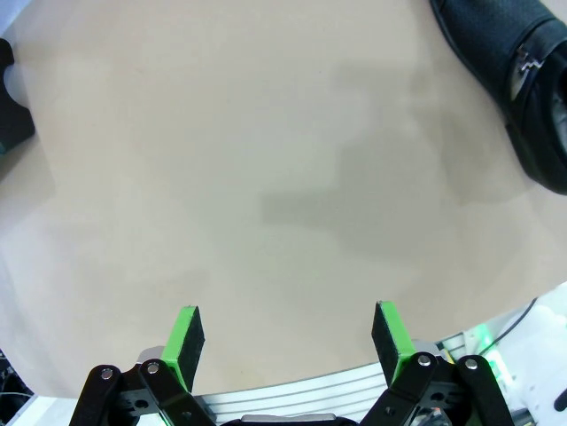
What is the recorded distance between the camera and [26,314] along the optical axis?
16.20 inches

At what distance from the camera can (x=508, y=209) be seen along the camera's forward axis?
0.868ft

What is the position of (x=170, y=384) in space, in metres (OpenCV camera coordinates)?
(-0.033, 0.047, 0.080)

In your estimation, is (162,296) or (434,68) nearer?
(434,68)

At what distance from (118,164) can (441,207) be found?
0.33m

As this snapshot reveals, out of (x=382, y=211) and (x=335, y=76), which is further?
(x=382, y=211)

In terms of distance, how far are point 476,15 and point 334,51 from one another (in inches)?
5.04

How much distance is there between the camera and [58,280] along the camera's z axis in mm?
370

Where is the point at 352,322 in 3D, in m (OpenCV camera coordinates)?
(0.072, 0.108, 0.322)

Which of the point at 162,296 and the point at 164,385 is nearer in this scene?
the point at 164,385

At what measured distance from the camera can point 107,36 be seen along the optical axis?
10.51 inches

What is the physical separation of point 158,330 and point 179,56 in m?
0.31

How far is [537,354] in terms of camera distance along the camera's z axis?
34.1cm

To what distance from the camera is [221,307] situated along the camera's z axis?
338 mm

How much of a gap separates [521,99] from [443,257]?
16.7 cm

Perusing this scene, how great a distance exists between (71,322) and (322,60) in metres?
0.48

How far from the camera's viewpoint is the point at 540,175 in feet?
0.71

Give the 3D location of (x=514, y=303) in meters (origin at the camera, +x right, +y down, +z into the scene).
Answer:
(0.262, 0.096, 0.291)

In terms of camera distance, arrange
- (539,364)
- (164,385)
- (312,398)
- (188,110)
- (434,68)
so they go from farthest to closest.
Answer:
(312,398)
(539,364)
(188,110)
(434,68)
(164,385)

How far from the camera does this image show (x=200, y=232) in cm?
31.5

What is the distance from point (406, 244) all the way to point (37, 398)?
0.83m

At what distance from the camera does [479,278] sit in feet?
0.95

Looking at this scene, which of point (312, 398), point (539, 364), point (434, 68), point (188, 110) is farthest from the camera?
point (312, 398)
